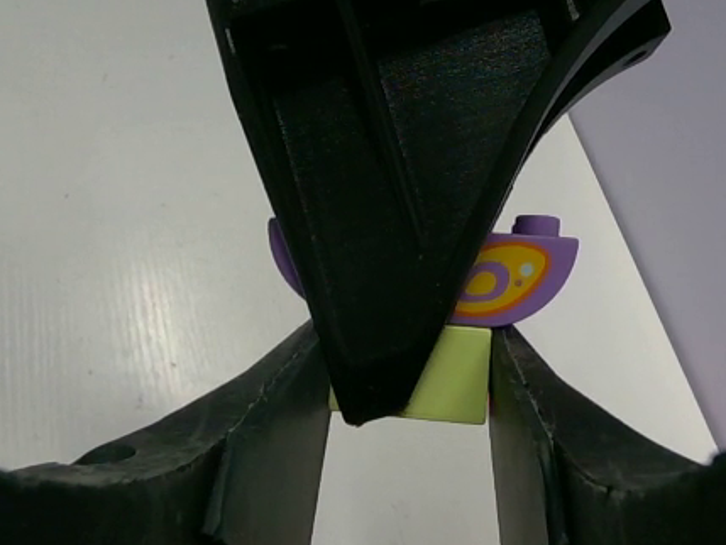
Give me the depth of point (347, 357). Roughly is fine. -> Somewhere near 126 millimetres.
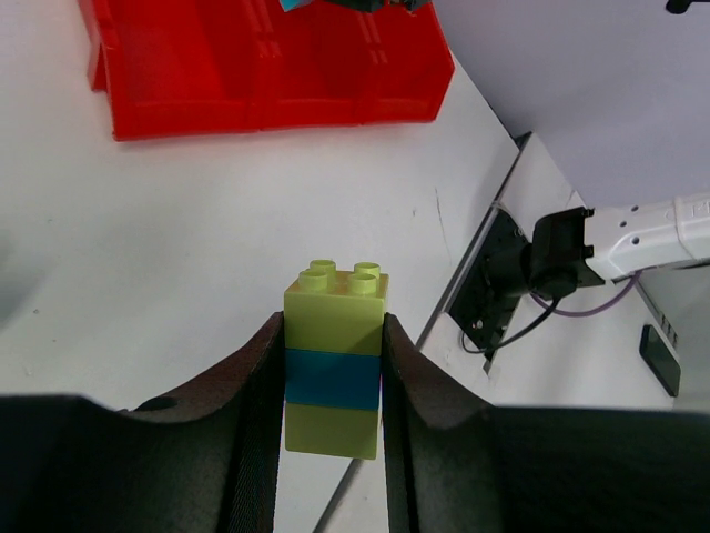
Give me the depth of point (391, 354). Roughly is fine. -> Somewhere near 108 millimetres.
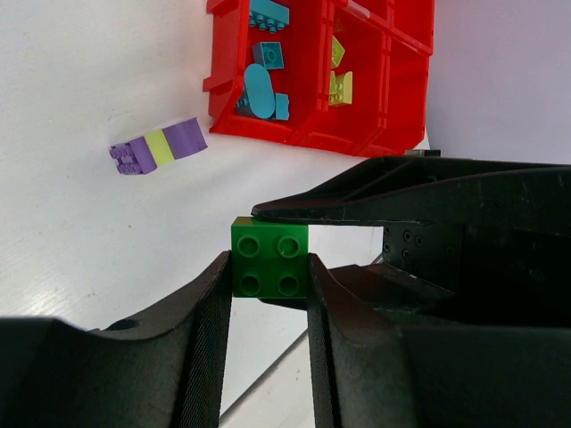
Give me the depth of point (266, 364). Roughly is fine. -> Somewhere near 498 millimetres.
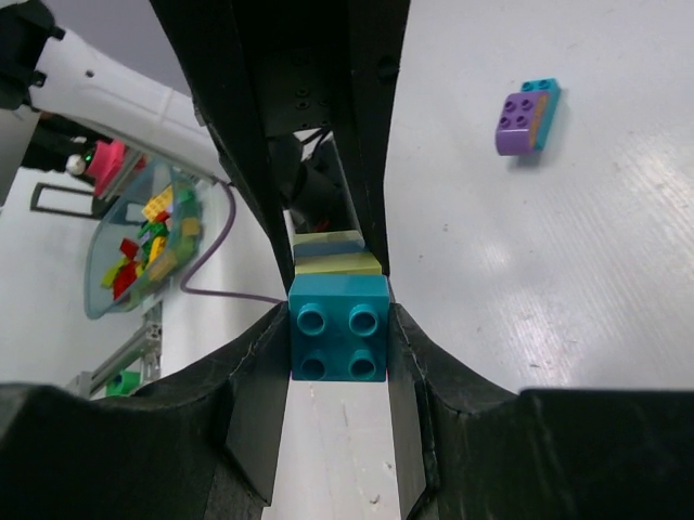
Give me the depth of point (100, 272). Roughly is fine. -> Somewhere near 930 millimetres.
